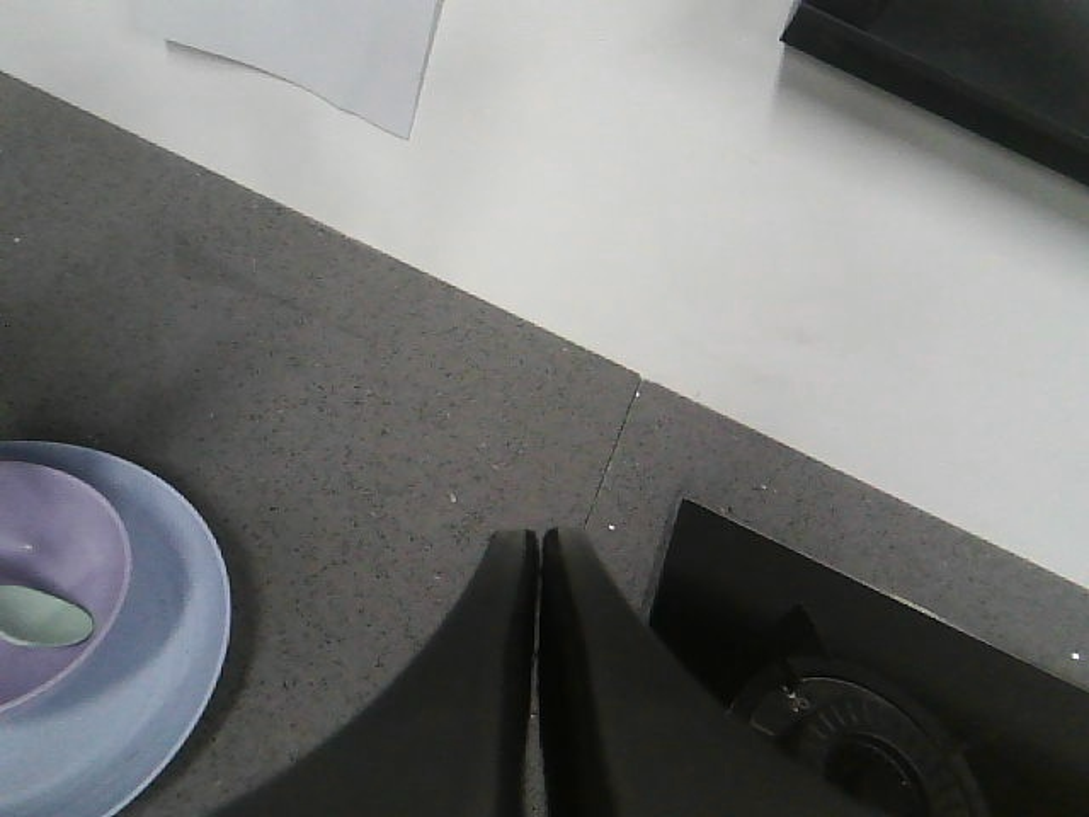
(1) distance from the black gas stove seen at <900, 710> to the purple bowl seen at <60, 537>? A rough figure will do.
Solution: Close to 0.51 metres.
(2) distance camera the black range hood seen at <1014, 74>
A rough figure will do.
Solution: Maybe 0.40 metres.
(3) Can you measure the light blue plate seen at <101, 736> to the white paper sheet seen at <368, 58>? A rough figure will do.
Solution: ~0.44 metres
